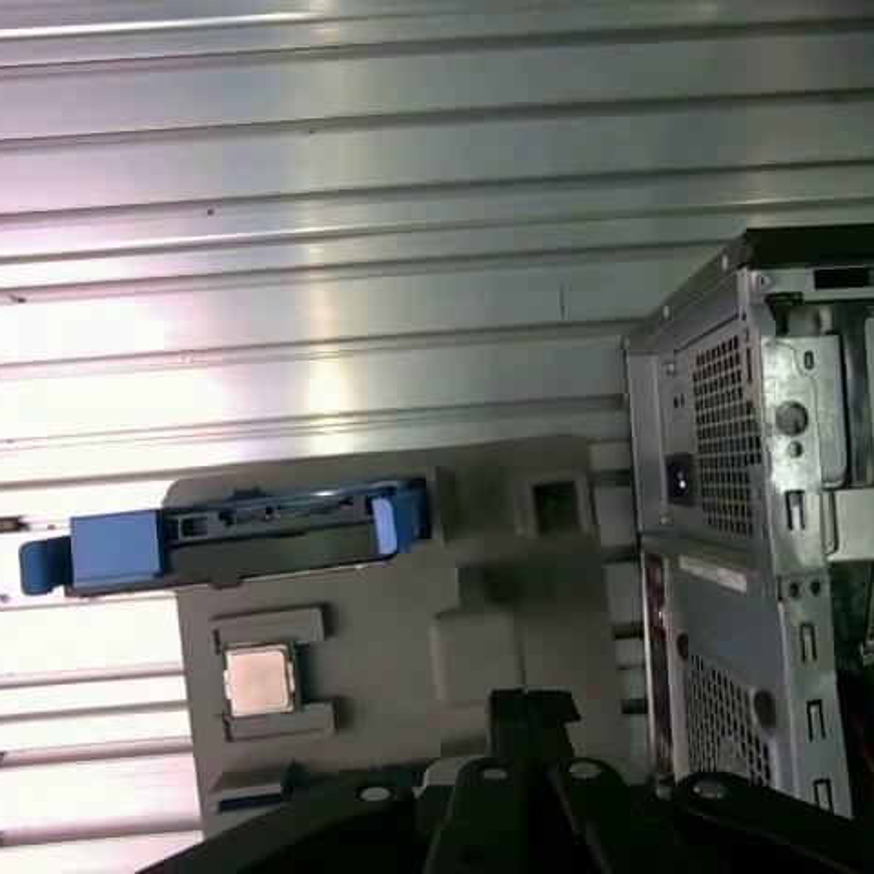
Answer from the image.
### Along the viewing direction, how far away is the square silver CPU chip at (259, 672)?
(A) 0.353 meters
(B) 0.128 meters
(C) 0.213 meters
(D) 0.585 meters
(A)

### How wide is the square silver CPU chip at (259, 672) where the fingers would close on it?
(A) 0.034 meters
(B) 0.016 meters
(A)

